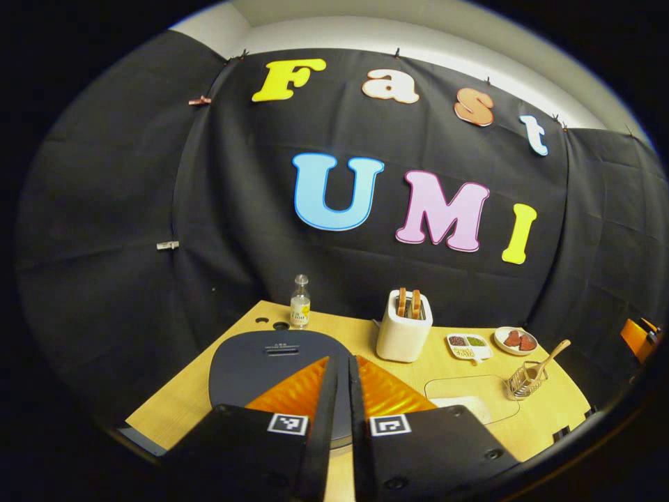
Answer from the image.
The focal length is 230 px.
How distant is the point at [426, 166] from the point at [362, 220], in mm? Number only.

317

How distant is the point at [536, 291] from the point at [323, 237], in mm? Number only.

1016

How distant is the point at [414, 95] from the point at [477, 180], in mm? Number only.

457

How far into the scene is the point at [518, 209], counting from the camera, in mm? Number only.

654

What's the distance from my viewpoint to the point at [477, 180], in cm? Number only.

65.8

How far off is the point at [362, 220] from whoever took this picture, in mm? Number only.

751

